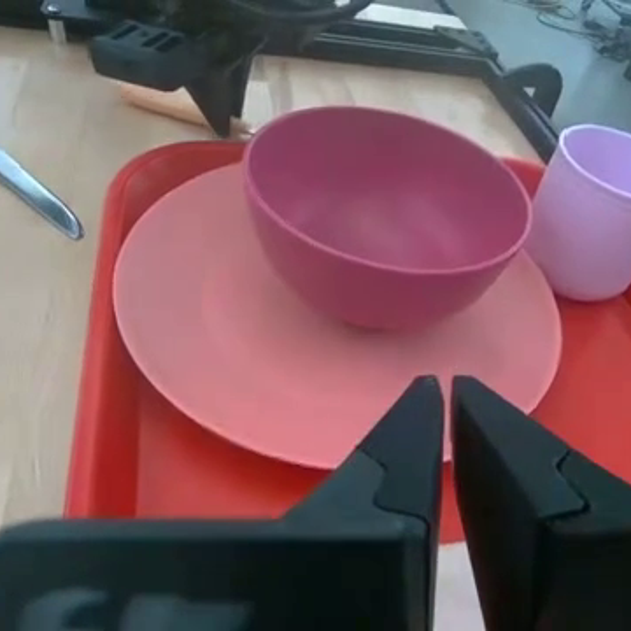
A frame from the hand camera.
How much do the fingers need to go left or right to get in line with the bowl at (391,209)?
1.5 centimetres left, approximately.
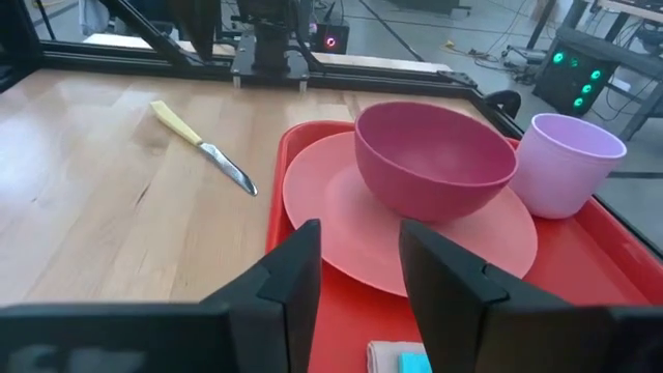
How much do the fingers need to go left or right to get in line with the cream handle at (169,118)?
21.3 centimetres left, approximately.
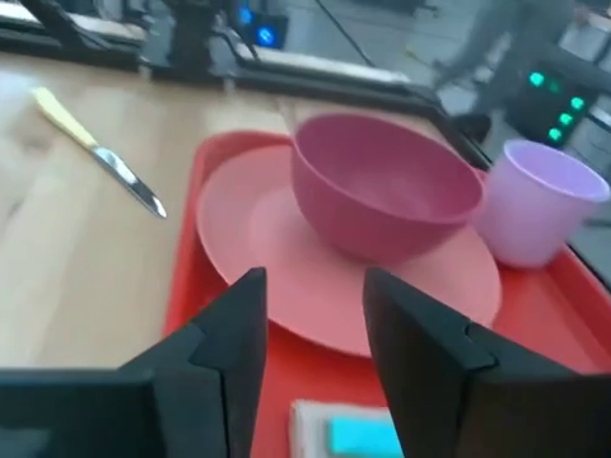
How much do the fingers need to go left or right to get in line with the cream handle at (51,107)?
23.5 centimetres left, approximately.
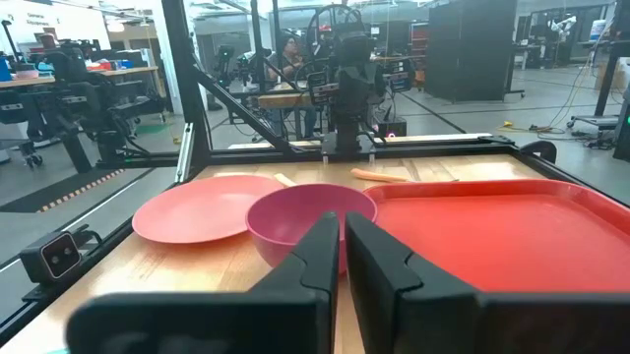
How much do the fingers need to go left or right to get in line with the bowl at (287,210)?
4.9 centimetres left, approximately.
